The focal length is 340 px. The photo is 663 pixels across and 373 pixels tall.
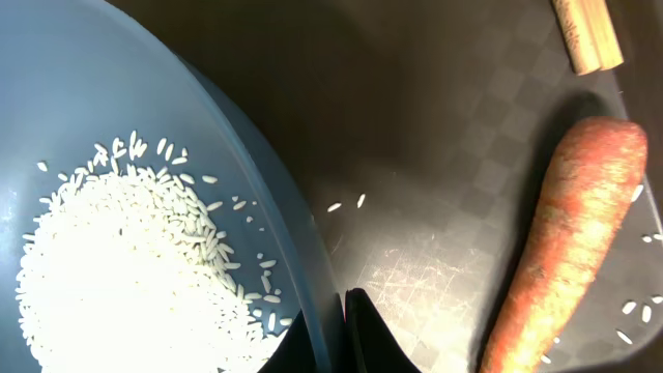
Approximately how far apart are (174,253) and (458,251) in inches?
4.63

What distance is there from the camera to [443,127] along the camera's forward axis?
0.470 feet

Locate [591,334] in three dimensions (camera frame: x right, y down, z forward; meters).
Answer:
(0.111, 0.063, 0.144)

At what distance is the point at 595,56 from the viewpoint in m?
0.12

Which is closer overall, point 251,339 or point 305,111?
point 251,339

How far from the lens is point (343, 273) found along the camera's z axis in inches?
6.26

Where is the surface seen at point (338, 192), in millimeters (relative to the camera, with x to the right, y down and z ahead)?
(2, 2, 155)

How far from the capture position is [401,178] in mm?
149

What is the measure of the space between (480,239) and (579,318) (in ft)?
0.18

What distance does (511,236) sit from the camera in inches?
5.67

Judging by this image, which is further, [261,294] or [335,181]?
[335,181]

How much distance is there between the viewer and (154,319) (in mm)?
131

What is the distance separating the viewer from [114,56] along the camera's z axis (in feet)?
0.36

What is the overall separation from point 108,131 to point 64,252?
2.20 inches

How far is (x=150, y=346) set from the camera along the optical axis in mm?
133

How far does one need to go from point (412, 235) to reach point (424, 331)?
46 millimetres

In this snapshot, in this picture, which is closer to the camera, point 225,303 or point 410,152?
point 225,303
